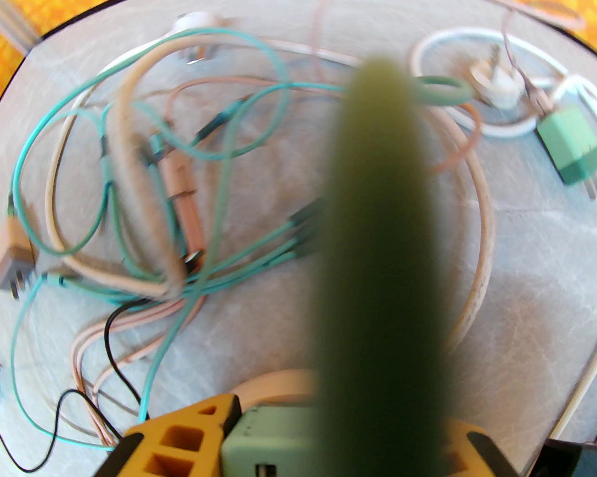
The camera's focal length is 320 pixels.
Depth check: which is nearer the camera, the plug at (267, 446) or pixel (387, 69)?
The plug at (267, 446)
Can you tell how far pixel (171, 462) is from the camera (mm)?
54 mm
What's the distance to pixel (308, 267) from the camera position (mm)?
151 mm
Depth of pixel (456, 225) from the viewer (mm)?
147 mm
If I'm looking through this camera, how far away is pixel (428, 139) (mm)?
159 mm
